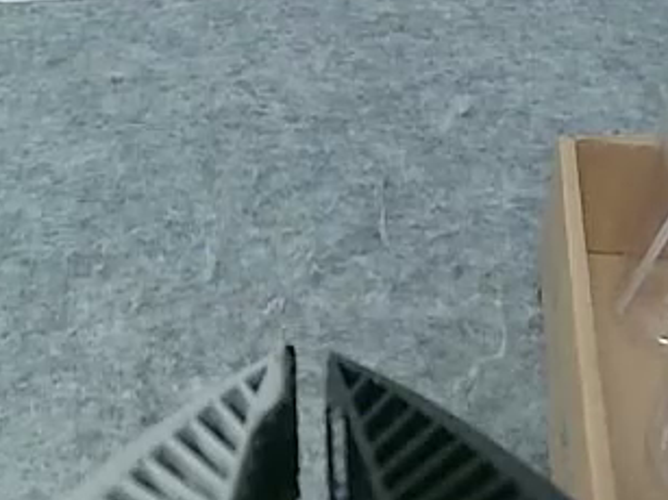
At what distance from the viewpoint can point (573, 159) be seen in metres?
0.344

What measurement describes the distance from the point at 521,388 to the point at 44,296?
0.182m

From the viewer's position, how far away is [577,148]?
0.351 metres

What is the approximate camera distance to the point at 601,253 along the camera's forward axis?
37.8cm

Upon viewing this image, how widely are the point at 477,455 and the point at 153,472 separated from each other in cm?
3.4

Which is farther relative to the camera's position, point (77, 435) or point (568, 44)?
point (568, 44)

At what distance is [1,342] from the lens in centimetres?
37.0

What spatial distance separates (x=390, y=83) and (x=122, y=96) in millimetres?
125

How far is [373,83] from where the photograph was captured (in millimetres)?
467

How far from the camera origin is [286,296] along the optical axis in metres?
0.381

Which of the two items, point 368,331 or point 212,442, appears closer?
point 212,442

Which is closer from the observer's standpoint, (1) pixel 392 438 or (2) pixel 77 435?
(1) pixel 392 438

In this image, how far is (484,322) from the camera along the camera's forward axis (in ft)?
1.225

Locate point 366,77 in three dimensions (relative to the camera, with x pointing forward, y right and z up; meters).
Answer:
(0.471, 0.016, 0.083)

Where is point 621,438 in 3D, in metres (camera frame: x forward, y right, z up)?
(0.330, 0.098, -0.064)

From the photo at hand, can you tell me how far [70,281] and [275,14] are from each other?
7.49 inches

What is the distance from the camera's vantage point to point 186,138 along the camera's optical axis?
0.441m

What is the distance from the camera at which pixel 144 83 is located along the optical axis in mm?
467

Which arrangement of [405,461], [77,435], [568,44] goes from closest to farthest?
[405,461]
[77,435]
[568,44]

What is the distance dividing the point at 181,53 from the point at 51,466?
0.223m

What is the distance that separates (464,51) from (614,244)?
15.1 centimetres

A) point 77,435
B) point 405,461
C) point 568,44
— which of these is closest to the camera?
point 405,461

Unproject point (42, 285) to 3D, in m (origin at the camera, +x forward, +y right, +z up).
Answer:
(0.386, -0.111, -0.014)
